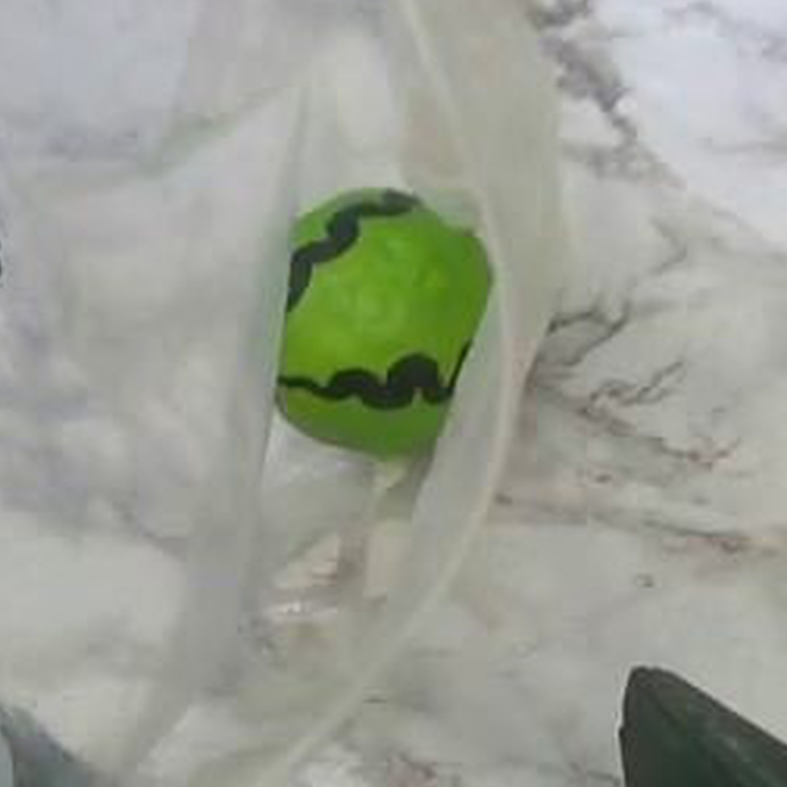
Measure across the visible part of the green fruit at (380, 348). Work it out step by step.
Physical size ≈ 7.6 cm
Edges: (368, 450), (399, 196)
Apparent size = √((399 − 368)² + (450 − 196)²) = 256 px
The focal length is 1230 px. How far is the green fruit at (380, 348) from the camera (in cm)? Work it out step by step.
Distance = focal length × physical size / apparent size = 1230 × 7.6 / 256 = 36.5 cm
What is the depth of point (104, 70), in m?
0.210
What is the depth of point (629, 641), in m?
0.379
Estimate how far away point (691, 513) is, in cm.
37.6
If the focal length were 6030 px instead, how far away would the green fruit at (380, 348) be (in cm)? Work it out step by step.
Distance = focal length × physical size / apparent size = 6030 × 7.6 / 256 = 179.0 cm
